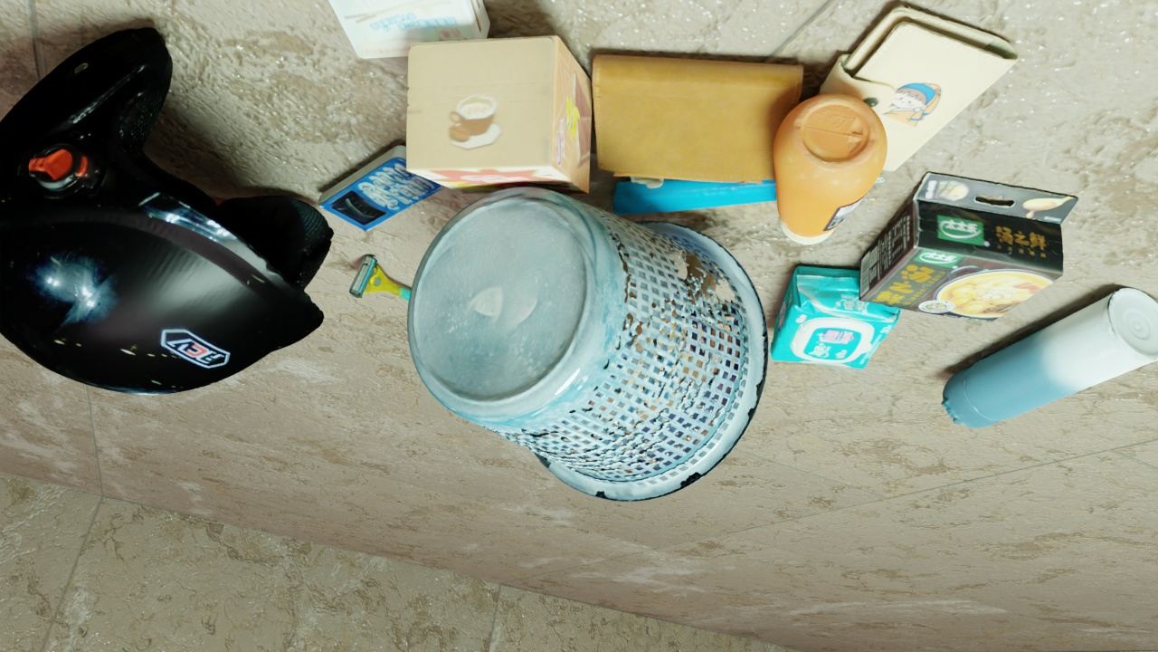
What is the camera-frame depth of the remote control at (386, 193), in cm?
68.7
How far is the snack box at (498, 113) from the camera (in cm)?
52.3
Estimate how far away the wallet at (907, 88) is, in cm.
51.4
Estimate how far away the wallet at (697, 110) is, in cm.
55.8
